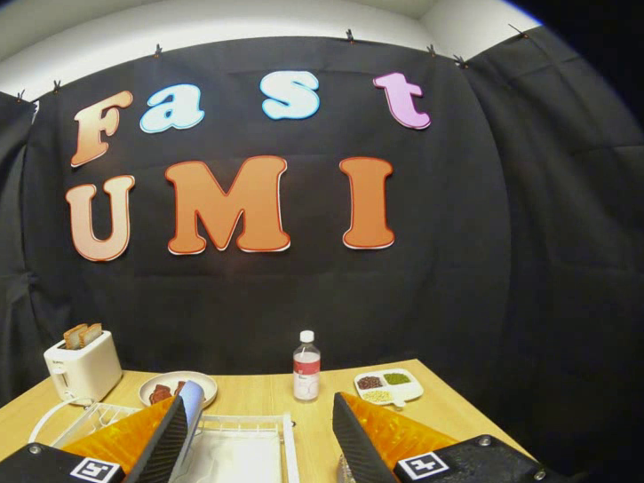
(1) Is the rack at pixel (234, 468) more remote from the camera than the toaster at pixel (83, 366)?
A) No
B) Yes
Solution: A)
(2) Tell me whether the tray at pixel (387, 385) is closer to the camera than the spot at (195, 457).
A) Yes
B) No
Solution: B)
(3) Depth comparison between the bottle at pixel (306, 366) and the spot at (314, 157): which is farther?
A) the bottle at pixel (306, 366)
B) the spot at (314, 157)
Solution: B)
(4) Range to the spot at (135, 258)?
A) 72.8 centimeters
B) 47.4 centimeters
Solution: A)
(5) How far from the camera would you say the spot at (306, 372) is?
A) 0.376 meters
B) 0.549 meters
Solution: B)
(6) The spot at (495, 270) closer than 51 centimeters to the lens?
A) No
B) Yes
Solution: A)
